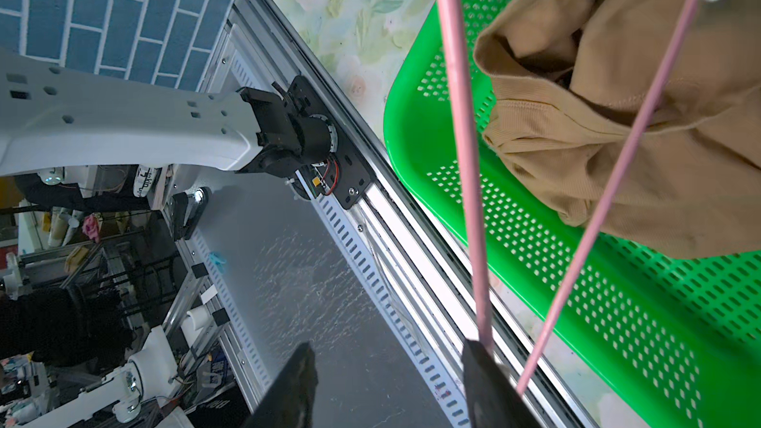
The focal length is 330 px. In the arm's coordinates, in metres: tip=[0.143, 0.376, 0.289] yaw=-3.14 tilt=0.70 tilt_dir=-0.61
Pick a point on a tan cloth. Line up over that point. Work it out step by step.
Tan cloth: at (731, 182)
Spot straight below the gripper: (538, 207)
Error right in the picture ~ 0.122 m
Error up in the picture ~ 0.035 m
Picture right, in the arm's axes = (cos(yaw), sin(yaw)) = (cos(-3.14), sin(-3.14)) = (-1.000, -0.002)
Picture up, in the arm's axes = (-sin(yaw), cos(yaw)) = (0.002, -1.000)
Move = error right * picture right + error up * picture up = 0.122 * (-1.000, -0.002) + 0.035 * (0.002, -1.000) = (-0.122, -0.035) m
New position = tip + move = (0.143, 0.376) + (-0.122, -0.035) = (0.021, 0.341) m
Length of the move = sqrt((-0.122)**2 + (-0.035)**2) = 0.127 m
Lined up before the move (within 0.02 m)? 0.127 >= 0.02, so no
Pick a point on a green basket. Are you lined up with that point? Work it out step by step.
Green basket: at (709, 338)
Spot straight below the gripper: (538, 207)
Error right in the picture ~ 0.126 m
Error up in the picture ~ -0.085 m
Picture right, in the arm's axes = (cos(yaw), sin(yaw)) = (cos(-3.14), sin(-3.14)) = (-1.000, -0.002)
Picture up, in the arm's axes = (-sin(yaw), cos(yaw)) = (0.002, -1.000)
Move = error right * picture right + error up * picture up = 0.126 * (-1.000, -0.002) + (-0.085) * (0.002, -1.000) = (-0.126, 0.085) m
New position = tip + move = (0.143, 0.376) + (-0.126, 0.085) = (0.017, 0.461) m
Length of the move = sqrt((-0.126)**2 + 0.085**2) = 0.152 m
Lined up (within 0.02 m)? 0.152 >= 0.02, so no
